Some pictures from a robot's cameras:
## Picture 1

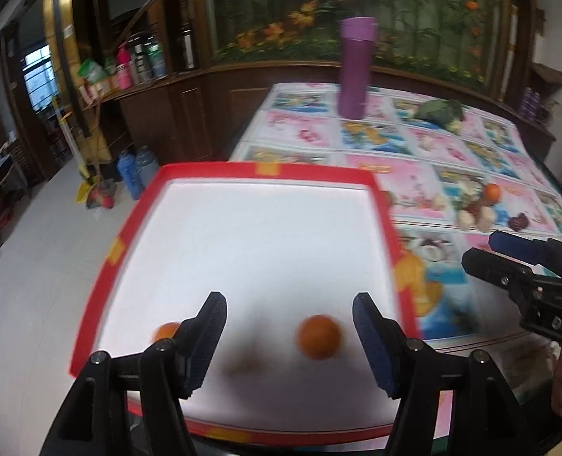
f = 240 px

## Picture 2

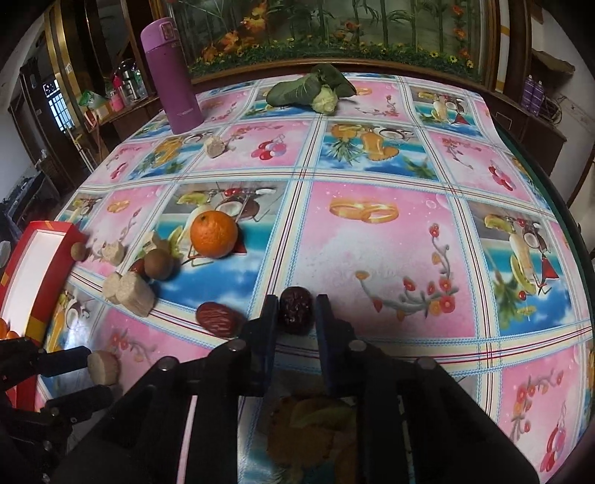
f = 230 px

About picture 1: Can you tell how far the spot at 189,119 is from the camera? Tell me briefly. The camera is 52.0 inches from the spot at 189,119.
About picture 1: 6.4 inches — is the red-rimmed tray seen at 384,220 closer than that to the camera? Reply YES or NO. NO
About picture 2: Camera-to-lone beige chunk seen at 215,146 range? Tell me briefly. Estimated at 9.6 inches.
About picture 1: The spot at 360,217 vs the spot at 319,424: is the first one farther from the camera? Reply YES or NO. YES
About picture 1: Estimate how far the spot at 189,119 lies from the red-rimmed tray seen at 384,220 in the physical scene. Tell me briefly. Just about 56.7 inches.
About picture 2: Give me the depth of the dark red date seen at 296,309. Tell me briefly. Somewhere near 4.6 inches.
